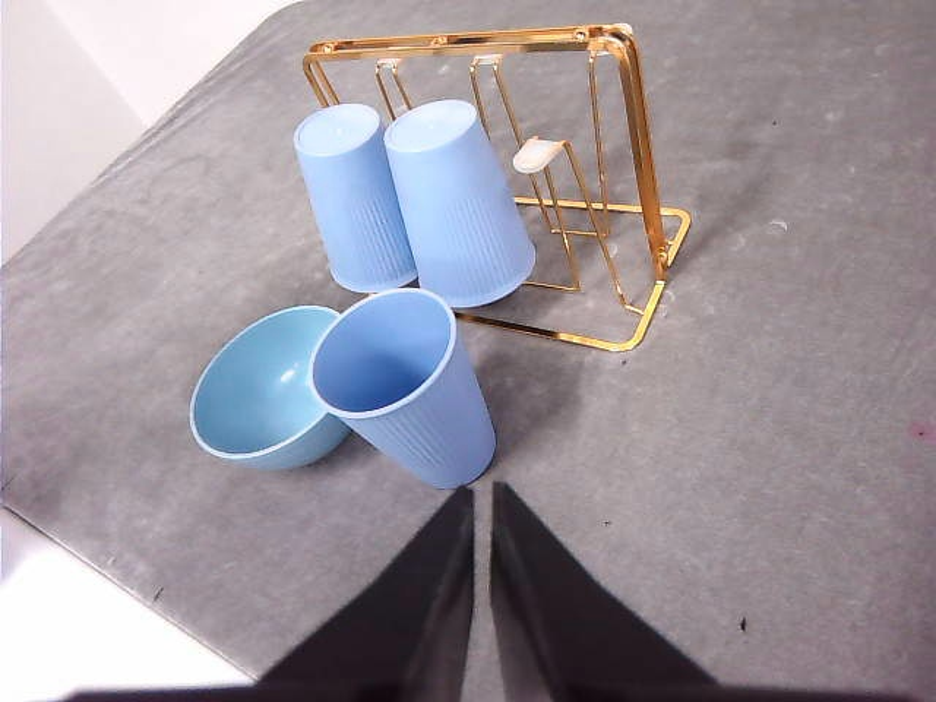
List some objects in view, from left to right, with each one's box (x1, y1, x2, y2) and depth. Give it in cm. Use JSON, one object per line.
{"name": "light blue bowl", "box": [190, 306, 350, 469], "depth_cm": 46.7}
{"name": "blue plastic cup", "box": [294, 104, 417, 292], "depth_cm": 40.1}
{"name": "gold wire rack", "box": [303, 23, 690, 351], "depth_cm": 51.7}
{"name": "blue plastic cup", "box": [310, 288, 496, 488], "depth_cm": 38.7}
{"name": "blue plastic cup", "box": [385, 99, 535, 307], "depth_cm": 40.1}

